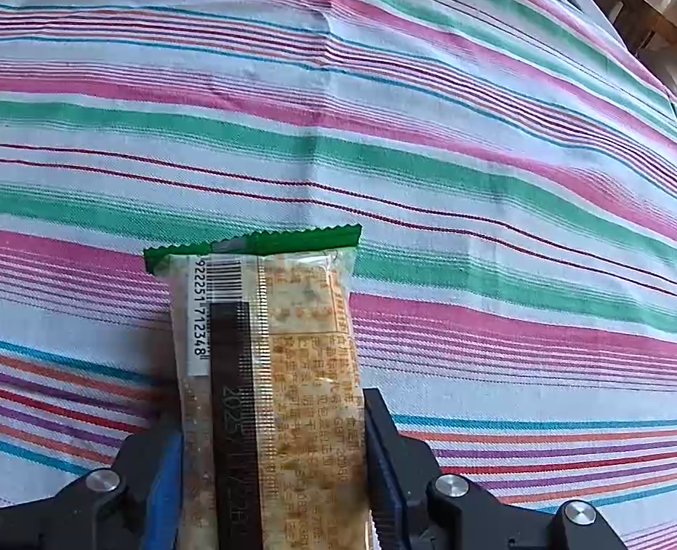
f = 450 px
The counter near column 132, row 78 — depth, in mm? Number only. 145
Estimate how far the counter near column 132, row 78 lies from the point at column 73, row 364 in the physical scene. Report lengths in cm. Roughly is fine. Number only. 11
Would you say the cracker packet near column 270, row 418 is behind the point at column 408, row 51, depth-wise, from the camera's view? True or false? False.
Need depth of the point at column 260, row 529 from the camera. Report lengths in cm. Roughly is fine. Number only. 8
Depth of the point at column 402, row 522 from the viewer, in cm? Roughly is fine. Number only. 7
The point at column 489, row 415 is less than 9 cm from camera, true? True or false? False.
